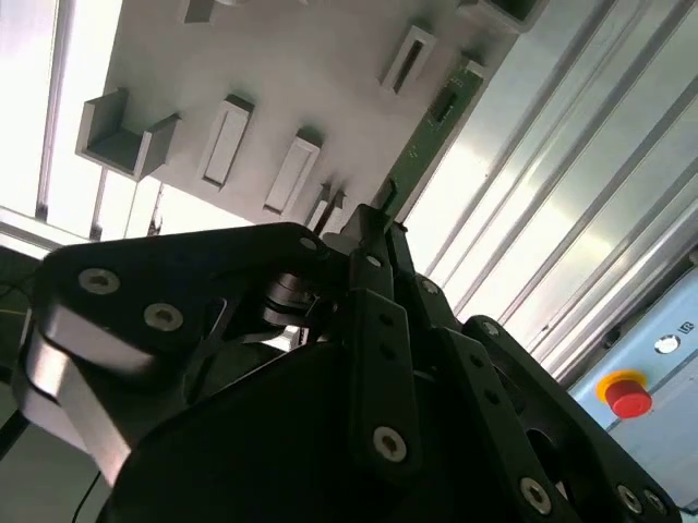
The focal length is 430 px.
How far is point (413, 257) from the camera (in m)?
0.326
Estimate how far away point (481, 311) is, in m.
0.349
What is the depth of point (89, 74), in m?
0.266
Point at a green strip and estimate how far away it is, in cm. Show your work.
Location: (461, 86)
Endpoints: (383, 210), (471, 71)
Size in the image = √((471 − 383)² + (210 − 71)²) = 165 px
True size ≈ 5.9 cm
Distance from the camera = focal length × true size / size in the image = 430 × 5.9 / 165 = 15.4 cm
